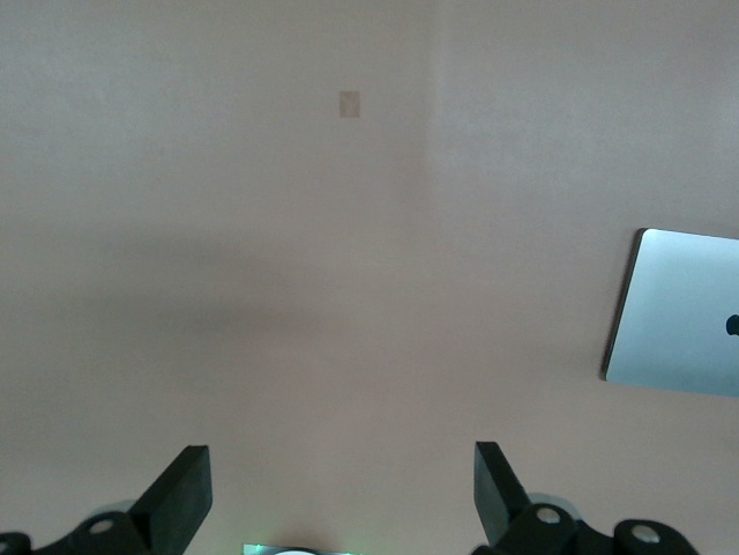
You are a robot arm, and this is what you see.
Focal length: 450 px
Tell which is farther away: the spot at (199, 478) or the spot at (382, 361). The spot at (382, 361), by depth.
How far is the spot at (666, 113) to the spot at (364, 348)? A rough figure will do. roughly 47 cm
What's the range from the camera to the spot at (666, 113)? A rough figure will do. 53 cm or so.
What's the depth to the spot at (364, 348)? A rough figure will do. 60 cm or so.
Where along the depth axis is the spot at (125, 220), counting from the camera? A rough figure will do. Approximately 56 cm.
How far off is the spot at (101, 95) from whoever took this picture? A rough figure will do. 52 cm from the camera.
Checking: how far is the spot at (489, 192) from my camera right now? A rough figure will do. Estimated at 55 cm.
